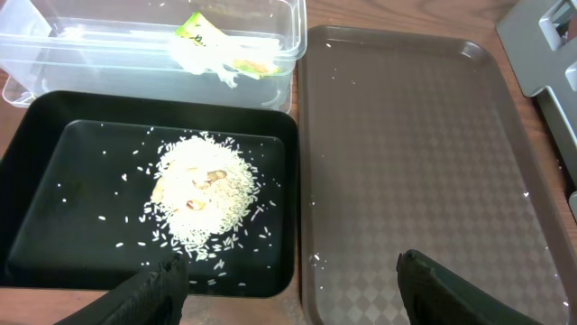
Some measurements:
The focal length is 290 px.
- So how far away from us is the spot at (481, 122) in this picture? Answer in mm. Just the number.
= 398
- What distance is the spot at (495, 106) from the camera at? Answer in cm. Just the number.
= 41.3
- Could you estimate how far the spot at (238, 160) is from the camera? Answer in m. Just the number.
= 0.329
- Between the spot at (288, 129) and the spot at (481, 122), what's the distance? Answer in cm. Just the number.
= 27.4
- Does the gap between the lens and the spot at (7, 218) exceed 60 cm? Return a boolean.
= False
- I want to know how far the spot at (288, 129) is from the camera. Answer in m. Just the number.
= 0.329
